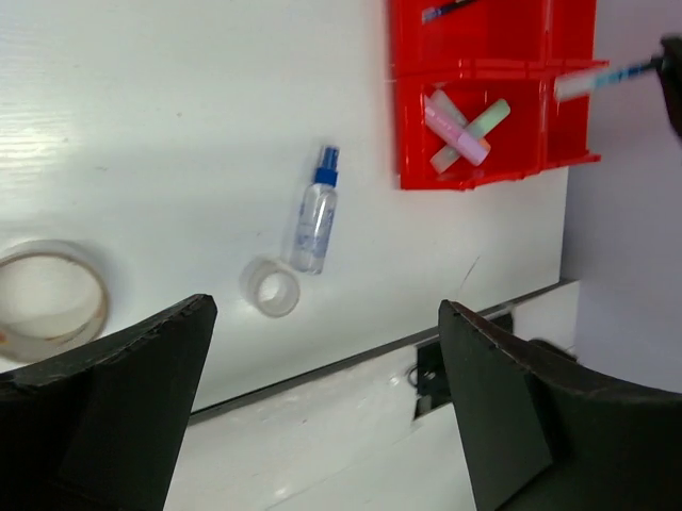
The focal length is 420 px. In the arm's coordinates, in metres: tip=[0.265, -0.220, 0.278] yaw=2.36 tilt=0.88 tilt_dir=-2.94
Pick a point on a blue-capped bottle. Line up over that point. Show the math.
Blue-capped bottle: at (315, 218)
Where the gripper would land: (166, 230)
Gap right in the image ≈ 0.145 m
Gap up in the image ≈ 0.004 m
Image right, in the arm's axes = (cos(yaw), sin(yaw)) = (cos(2.36), sin(2.36)) = (-0.710, 0.704)
Image up, in the arm's axes = (-sin(yaw), cos(yaw)) = (-0.704, -0.710)
Move = gap right × image right + gap up × image up = 0.145 × (-0.710, 0.704) + 0.004 × (-0.704, -0.710) = (-0.106, 0.099) m
New position = tip + move = (0.265, -0.220) + (-0.106, 0.099) = (0.159, -0.121) m
Distance to move = √((-0.106)² + 0.099²) = 0.145 m
Lined up before moving (within 0.02 m)? 0.145 ≥ 0.02, so no
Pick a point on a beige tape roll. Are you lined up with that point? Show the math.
Beige tape roll: at (53, 290)
Where the gripper would land: (166, 230)
Gap right in the image ≈ -0.088 m
Gap up in the image ≈ -0.042 m
Image right, in the arm's axes = (cos(yaw), sin(yaw)) = (cos(2.36), sin(2.36)) = (-0.710, 0.704)
Image up, in the arm's axes = (-sin(yaw), cos(yaw)) = (-0.704, -0.710)
Move = gap right × image right + gap up × image up = -0.088 × (-0.710, 0.704) + (-0.042) × (-0.704, -0.710) = (0.092, -0.032) m
New position = tip + move = (0.265, -0.220) + (0.092, -0.032) = (0.357, -0.252) m
Distance to move = √(0.092² + (-0.032)²) = 0.097 m
Lined up (within 0.02 m)? 0.097 ≥ 0.02, so no
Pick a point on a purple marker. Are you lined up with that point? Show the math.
Purple marker: at (441, 122)
Where the gripper would land: (166, 230)
Gap right in the image ≈ 0.297 m
Gap up in the image ≈ 0.109 m
Image right, in the arm's axes = (cos(yaw), sin(yaw)) = (cos(2.36), sin(2.36)) = (-0.710, 0.704)
Image up, in the arm's axes = (-sin(yaw), cos(yaw)) = (-0.704, -0.710)
Move = gap right × image right + gap up × image up = 0.297 × (-0.710, 0.704) + 0.109 × (-0.704, -0.710) = (-0.288, 0.132) m
New position = tip + move = (0.265, -0.220) + (-0.288, 0.132) = (-0.023, -0.088) m
Distance to move = √((-0.288)² + 0.132²) = 0.317 m
Lined up (within 0.02 m)? 0.317 ≥ 0.02, so no
